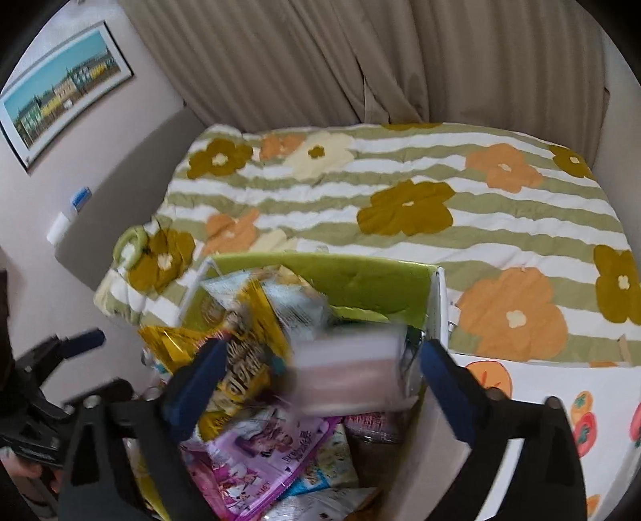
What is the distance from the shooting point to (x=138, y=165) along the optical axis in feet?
2.573

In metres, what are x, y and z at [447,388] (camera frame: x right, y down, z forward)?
(0.048, 0.043, 0.076)

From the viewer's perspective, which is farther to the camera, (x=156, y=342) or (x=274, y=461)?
(x=274, y=461)

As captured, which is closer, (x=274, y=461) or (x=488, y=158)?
(x=274, y=461)

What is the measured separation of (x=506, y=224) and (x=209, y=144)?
43.92 inches

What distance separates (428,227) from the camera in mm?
515

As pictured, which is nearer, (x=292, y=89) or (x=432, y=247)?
(x=432, y=247)

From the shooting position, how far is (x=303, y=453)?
5.62 inches

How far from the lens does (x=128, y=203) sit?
0.775 meters

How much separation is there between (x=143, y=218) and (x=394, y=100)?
1.150 m

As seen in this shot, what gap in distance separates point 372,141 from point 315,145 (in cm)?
20.8

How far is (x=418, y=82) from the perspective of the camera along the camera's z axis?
0.689 m

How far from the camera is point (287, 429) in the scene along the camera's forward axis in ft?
0.470

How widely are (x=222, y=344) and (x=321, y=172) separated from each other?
735 mm

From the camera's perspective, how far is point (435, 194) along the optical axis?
559 millimetres

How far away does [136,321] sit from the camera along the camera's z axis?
639 millimetres

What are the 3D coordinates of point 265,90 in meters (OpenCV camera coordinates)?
(-0.256, -0.833, 0.875)
